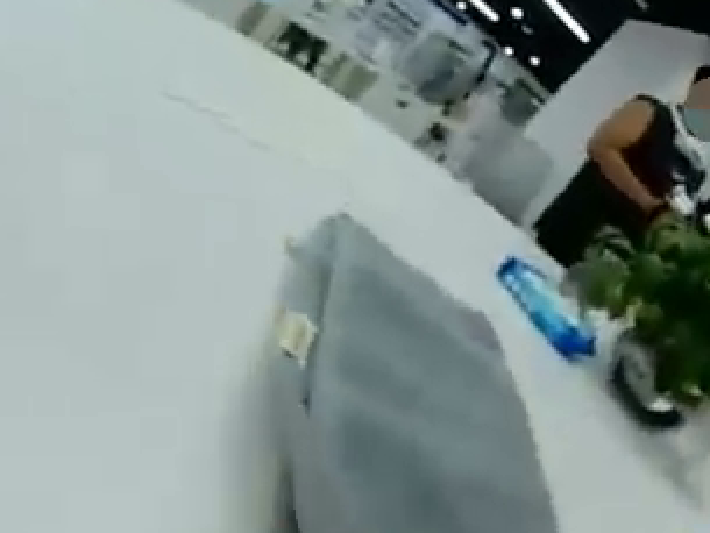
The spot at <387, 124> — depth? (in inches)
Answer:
The camera is 108.0 in from the spot at <387, 124>.
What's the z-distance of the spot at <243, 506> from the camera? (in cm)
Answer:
The camera is 16.2 cm from the spot at <243, 506>.
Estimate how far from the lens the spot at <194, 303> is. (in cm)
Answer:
Roughly 23.7 cm.
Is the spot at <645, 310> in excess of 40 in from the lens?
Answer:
No.
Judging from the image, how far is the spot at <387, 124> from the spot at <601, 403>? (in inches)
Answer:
Just about 93.8 in.
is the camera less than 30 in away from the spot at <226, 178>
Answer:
Yes.
